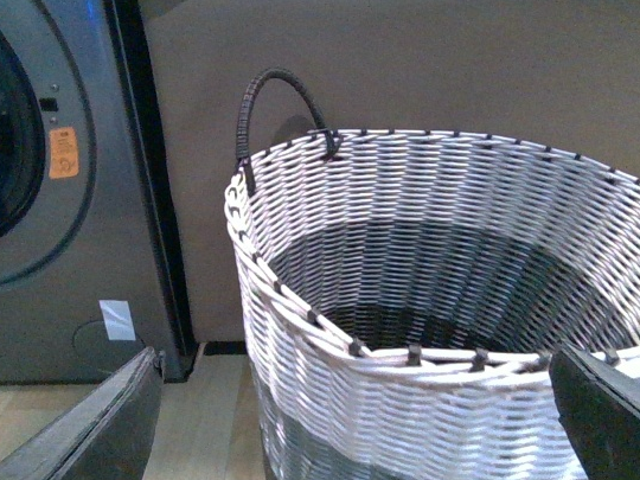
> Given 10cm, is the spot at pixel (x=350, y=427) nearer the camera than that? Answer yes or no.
No.
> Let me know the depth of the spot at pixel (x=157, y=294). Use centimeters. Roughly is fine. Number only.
56
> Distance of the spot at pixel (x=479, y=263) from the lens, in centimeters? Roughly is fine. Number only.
49
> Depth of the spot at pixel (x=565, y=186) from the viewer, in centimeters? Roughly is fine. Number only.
43
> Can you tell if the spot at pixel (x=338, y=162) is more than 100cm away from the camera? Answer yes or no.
No.
